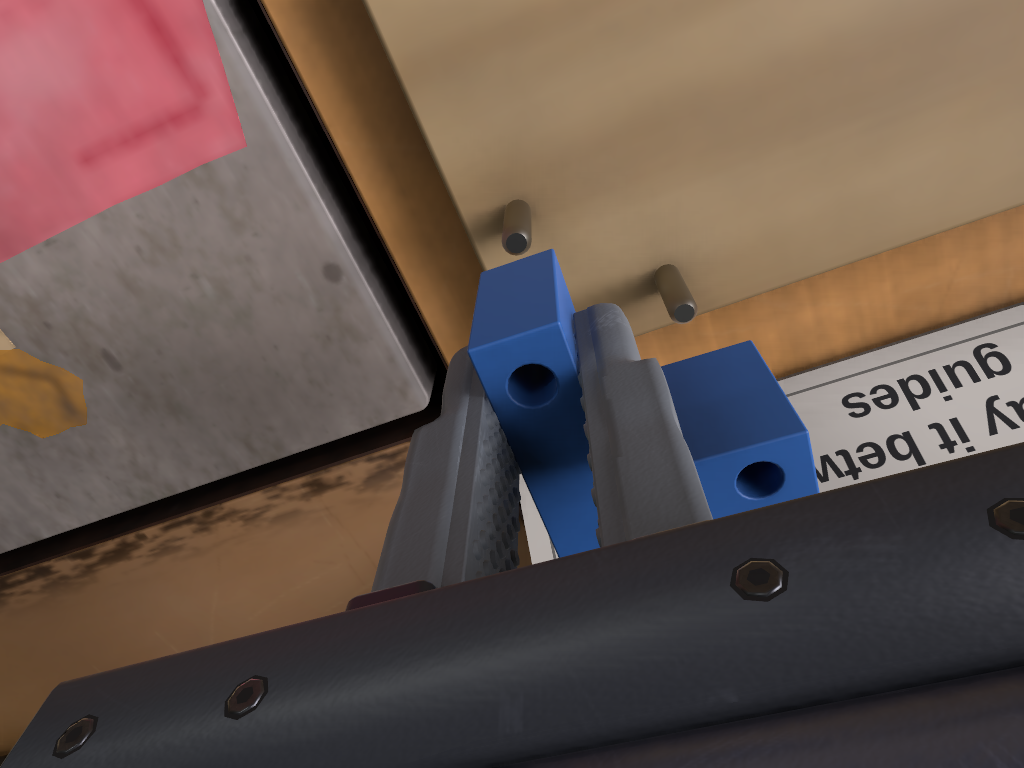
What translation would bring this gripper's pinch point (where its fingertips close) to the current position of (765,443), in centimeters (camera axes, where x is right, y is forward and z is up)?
(4.2, -2.1, -1.6)

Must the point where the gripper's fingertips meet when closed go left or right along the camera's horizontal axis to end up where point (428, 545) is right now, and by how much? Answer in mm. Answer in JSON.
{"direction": "left", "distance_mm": 20}

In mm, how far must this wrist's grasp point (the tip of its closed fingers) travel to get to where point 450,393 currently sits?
28

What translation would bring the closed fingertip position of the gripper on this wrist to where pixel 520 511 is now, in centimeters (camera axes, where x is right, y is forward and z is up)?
(-0.4, 13.3, -5.8)

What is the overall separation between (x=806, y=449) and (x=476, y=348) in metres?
0.07

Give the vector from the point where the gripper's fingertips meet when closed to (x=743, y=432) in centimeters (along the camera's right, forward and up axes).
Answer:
(3.9, -1.7, -1.5)

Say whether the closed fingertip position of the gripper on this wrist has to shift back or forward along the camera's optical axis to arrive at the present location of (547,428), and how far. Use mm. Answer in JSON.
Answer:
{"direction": "back", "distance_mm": 22}

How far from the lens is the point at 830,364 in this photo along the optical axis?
0.25 metres

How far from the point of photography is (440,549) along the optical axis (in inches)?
3.80

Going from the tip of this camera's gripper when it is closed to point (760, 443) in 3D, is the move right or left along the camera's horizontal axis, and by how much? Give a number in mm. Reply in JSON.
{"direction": "right", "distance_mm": 41}

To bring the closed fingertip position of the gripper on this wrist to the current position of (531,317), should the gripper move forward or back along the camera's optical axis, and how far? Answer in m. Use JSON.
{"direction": "back", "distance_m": 0.028}

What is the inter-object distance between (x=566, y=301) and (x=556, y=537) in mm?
51

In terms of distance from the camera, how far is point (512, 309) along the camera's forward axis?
134 millimetres

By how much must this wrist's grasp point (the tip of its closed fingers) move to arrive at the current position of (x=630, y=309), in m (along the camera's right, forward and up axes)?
(0.031, 0.066, 0.019)

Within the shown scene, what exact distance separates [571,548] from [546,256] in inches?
2.53

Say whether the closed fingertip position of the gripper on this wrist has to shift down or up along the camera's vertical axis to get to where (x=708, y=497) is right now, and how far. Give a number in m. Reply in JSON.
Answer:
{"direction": "down", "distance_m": 0.028}

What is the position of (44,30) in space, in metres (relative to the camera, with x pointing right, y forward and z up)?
(-0.136, 0.201, 0.103)

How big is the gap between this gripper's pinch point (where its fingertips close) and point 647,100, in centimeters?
8.7

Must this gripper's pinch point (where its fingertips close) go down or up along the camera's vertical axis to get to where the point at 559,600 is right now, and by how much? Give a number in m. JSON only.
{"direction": "down", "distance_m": 0.025}

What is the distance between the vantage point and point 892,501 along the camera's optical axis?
60 millimetres
